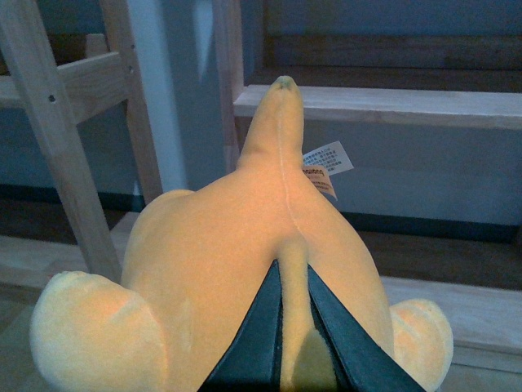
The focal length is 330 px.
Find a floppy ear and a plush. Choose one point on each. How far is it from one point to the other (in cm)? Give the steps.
Floppy ear: pixel (96, 335), depth: about 11.0 cm
Plush: pixel (155, 332), depth: about 11.5 cm
Offset across the image: about 1.9 cm
Depth offset = 11.5 - 11.0 = 0.5 cm
Total distance = sqrt(offset across the image^2 + depth offset^2) = sqrt(1.9^2 + 0.5^2) = 2.0 cm
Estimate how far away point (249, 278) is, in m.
0.11
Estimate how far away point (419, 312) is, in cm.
16.0
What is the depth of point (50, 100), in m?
0.42
